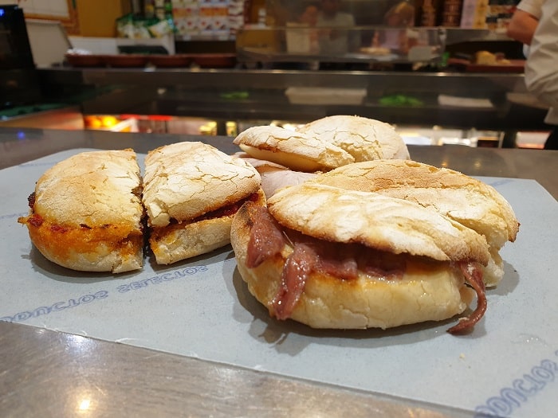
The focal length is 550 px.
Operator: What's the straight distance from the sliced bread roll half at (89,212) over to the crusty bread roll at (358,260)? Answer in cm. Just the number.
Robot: 14.1
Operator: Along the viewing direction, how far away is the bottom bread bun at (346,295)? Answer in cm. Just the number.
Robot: 23.0
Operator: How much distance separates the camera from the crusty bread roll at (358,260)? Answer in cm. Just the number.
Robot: 23.9
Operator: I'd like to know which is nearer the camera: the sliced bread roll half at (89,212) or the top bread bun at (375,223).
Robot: top bread bun
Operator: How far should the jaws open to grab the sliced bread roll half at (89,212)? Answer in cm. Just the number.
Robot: 6.1
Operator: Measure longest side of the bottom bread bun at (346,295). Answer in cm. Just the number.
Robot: 10.8
